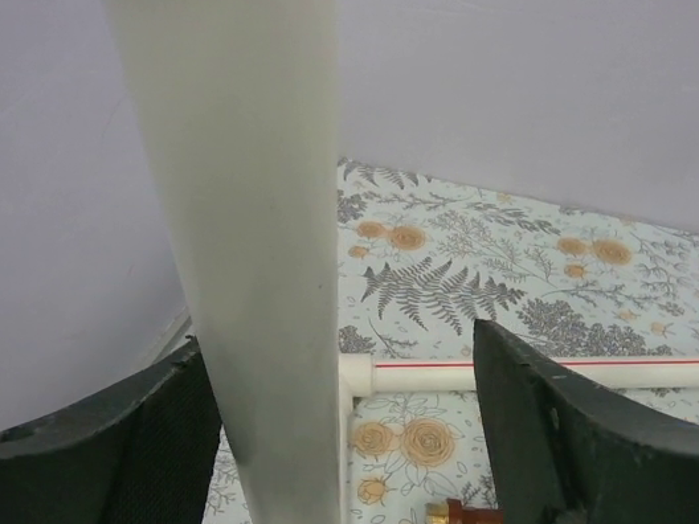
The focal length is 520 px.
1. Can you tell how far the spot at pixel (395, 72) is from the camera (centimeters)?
57.5 cm
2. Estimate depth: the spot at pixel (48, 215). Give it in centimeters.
36.6 cm
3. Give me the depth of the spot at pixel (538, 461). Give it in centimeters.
9.7 cm
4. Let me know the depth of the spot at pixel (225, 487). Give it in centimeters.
35.7 cm
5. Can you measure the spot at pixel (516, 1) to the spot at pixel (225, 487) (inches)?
19.2 in
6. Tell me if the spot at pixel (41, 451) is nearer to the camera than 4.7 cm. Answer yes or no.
no
